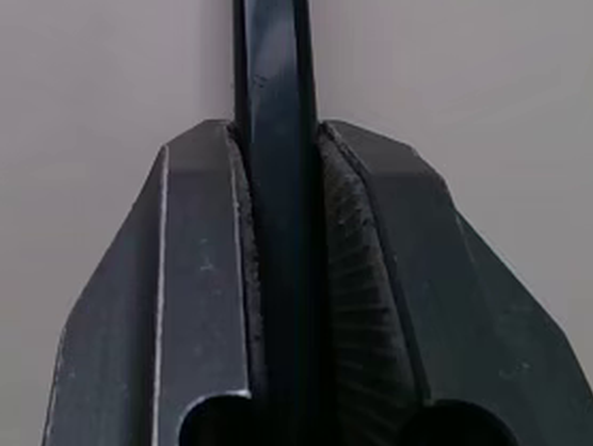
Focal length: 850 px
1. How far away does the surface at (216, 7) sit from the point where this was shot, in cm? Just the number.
11.1
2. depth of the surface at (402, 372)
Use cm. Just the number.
6.6
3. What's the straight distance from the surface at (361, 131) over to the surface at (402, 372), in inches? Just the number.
1.3
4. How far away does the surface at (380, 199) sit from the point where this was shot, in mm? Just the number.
76
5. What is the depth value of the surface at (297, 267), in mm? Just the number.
88
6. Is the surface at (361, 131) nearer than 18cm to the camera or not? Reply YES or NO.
YES
